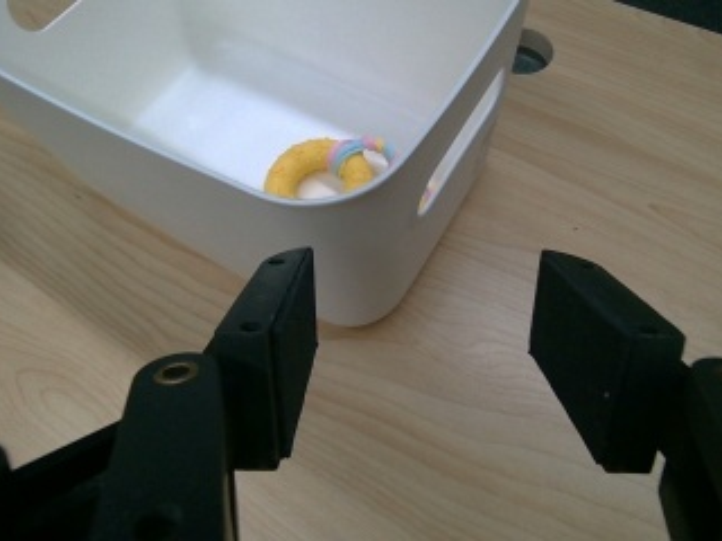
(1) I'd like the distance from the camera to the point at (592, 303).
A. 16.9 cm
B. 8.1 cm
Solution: B
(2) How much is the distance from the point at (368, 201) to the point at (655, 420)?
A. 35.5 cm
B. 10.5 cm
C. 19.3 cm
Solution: B
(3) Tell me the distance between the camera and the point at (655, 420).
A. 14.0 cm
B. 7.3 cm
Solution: B
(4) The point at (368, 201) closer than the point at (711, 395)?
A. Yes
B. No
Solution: B
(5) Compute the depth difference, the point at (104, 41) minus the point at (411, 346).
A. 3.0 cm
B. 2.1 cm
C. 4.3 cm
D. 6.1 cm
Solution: C
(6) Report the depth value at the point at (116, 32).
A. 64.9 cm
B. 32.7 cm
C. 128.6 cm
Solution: B
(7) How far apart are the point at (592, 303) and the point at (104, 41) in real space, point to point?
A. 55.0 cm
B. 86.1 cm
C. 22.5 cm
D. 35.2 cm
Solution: D
